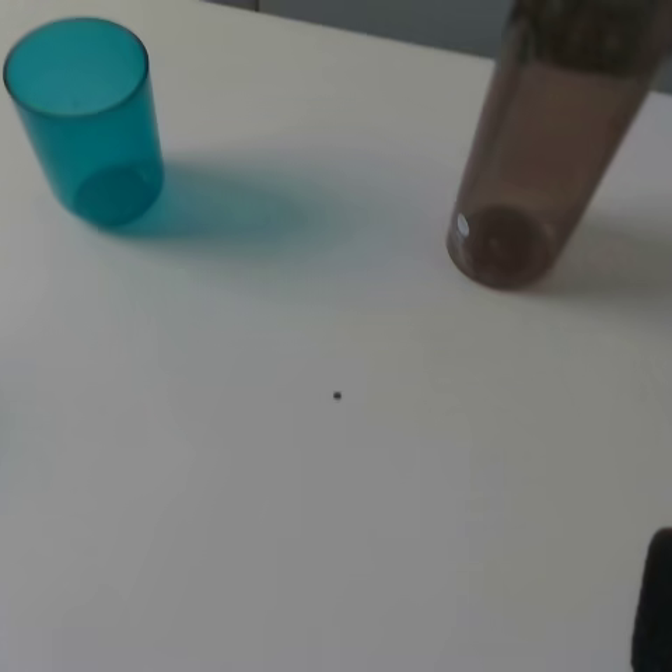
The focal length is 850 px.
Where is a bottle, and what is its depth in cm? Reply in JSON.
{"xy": [580, 62], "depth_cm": 32.4}
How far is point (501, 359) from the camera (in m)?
0.456
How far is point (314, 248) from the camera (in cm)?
48.7
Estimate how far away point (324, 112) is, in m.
0.532
